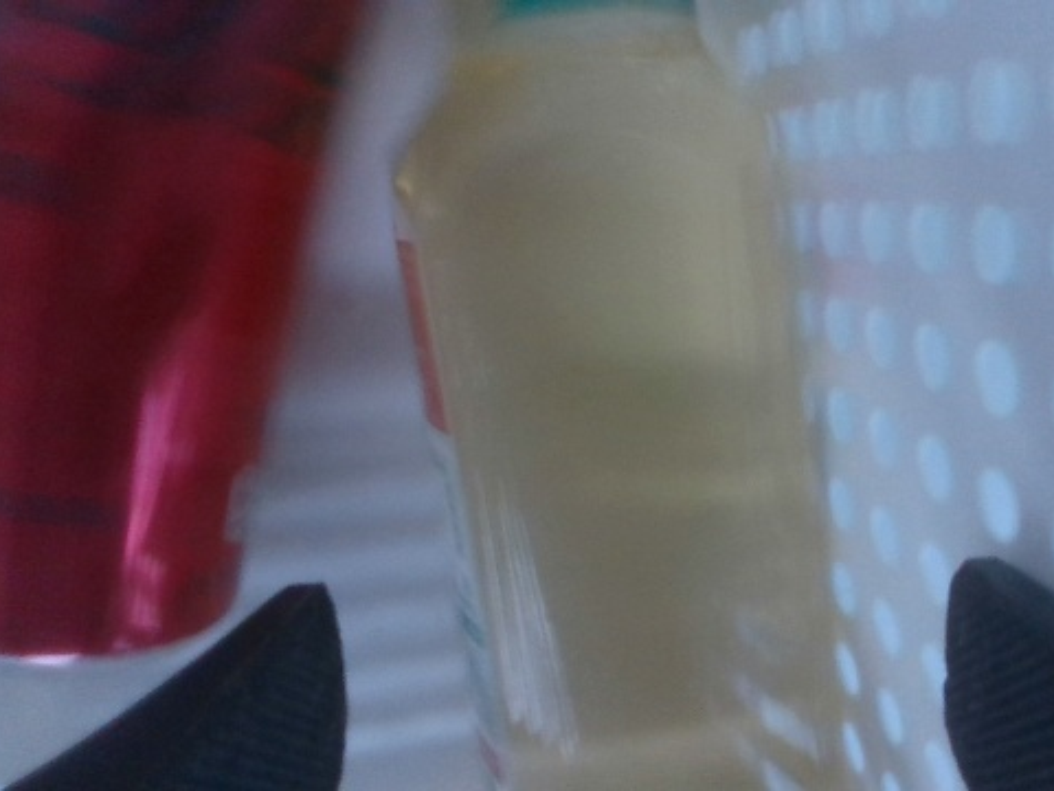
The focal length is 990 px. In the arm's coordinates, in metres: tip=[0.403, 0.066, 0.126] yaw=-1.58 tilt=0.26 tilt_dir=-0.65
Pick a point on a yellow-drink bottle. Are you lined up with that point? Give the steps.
Yellow-drink bottle: pixel (620, 374)
Where the gripper would land: (580, 496)
Error right in the image ≈ 0.009 m
Error up in the image ≈ 0.023 m
Image right, in the arm's axes = (cos(yaw), sin(yaw)) = (cos(-1.58), sin(-1.58)) = (-0.009, -1.000)
Image up, in the arm's axes = (-sin(yaw), cos(yaw)) = (1.000, -0.009)
Move = error right × image right + error up × image up = 0.009 × (-0.009, -1.000) + 0.023 × (1.000, -0.009) = (0.023, -0.009) m
New position = tip + move = (0.403, 0.066) + (0.023, -0.009) = (0.426, 0.057) m
Distance to move = √(0.023² + (-0.009)²) = 0.025 m
Lined up (within 0.02 m)? 0.025 ≥ 0.02, so no
